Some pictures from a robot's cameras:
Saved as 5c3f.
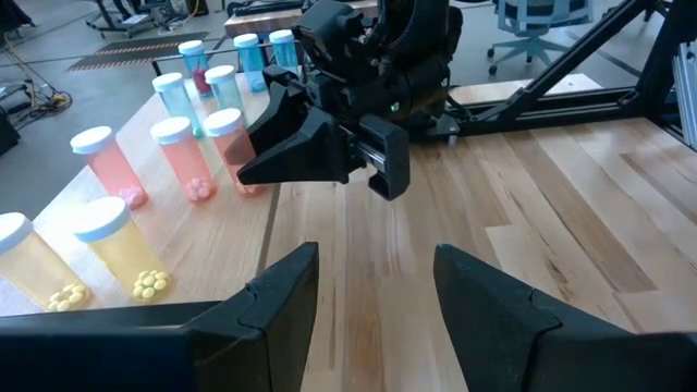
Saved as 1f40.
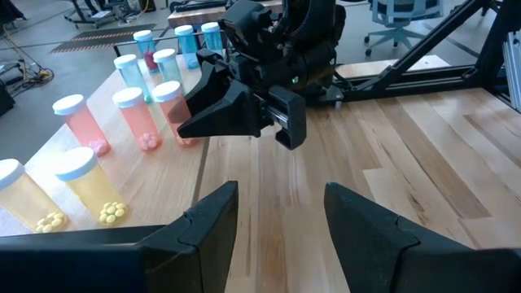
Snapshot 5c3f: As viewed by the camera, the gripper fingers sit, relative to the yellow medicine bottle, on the right.
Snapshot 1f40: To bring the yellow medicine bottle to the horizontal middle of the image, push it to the right.
